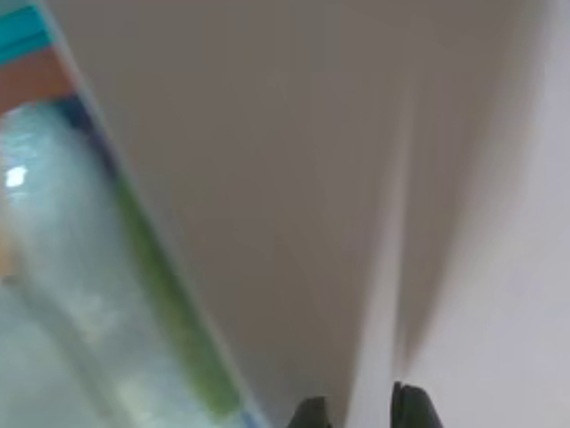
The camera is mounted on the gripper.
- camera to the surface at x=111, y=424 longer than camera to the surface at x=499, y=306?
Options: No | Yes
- No
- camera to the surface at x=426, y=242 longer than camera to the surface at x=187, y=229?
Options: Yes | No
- Yes
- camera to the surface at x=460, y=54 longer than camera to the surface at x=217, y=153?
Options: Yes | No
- Yes
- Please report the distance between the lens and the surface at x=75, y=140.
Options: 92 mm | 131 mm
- 92 mm
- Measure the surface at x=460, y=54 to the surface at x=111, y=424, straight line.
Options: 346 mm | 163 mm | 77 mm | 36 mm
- 77 mm
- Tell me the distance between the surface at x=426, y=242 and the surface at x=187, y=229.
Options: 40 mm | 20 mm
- 40 mm
